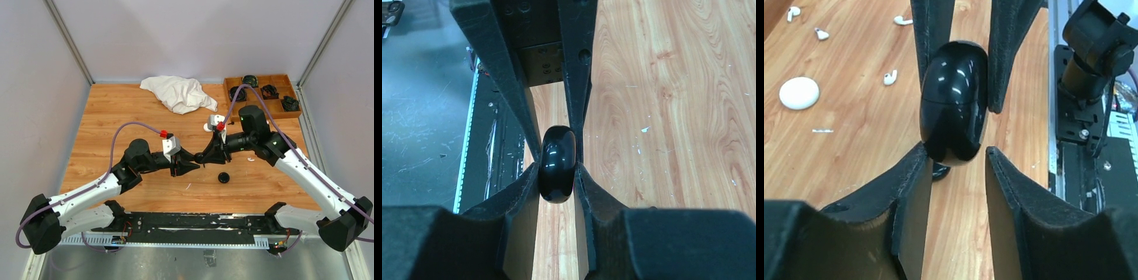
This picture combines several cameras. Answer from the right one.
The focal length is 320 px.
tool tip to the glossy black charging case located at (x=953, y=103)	5 cm.
